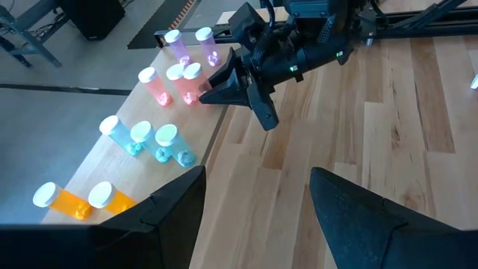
A guess about which side of the orange bottle at (52, 197) the magenta medicine bottle at (205, 34) is on turned out correct. Which side was guessed, left or right?
Answer: right
If you trim the photo inward from its right edge, which gets cut off first, the orange bottle at (52, 197) or the magenta medicine bottle at (205, 34)?
Answer: the magenta medicine bottle
